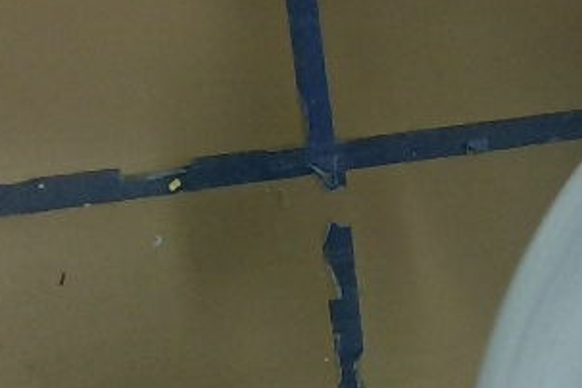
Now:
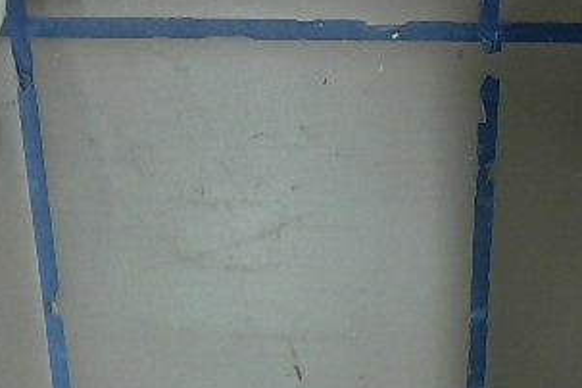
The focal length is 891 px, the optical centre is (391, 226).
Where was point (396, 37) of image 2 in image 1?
[177, 187]
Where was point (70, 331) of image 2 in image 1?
out of view
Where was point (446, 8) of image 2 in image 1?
[250, 131]
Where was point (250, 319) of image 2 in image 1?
out of view
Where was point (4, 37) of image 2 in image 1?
out of view
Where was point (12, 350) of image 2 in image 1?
out of view
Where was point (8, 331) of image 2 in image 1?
out of view
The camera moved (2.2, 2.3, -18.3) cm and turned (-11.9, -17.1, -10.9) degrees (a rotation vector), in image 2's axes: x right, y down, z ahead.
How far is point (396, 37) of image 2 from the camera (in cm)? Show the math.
Match in image 1: (177, 187)
Lens distortion: small
Without the rotation = (177, 187) rotated by (11.9, 17.1, 10.9) degrees = (473, -15)
Shift in x = 473 - 396 = 77 px
Pixels from centre = 473 - 391 = 82 px
Depth = (focal length · move right - pixels from centre · move ahead) / shift = (891 · 2.2 - 82 · (-18.3)) / 77 = (1960.2 - (-1500.6)) / 77 = 3460.8 / 77 = 44.9 cm
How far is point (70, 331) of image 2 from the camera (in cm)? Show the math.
Match in image 1: out of view, so can't triangulate
Depth by eye ≈ 51.1 cm
